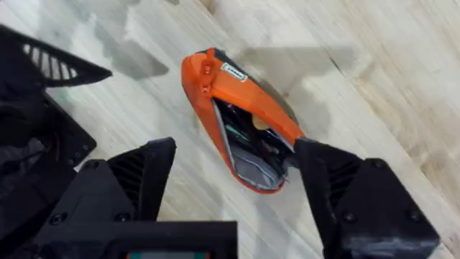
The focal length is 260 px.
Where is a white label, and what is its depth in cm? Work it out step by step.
Location: (227, 67)
Endpoints: (223, 65), (245, 79)
Size in pixels = √((245 - 223)² + (79 - 65)²) = 26 px
True size ≈ 3.7 cm
Depth = focal length · true size / size in pixels = 260 · 3.7 / 26 = 37.0 cm
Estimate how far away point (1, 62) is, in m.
0.210
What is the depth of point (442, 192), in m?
0.427
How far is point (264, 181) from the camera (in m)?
0.377
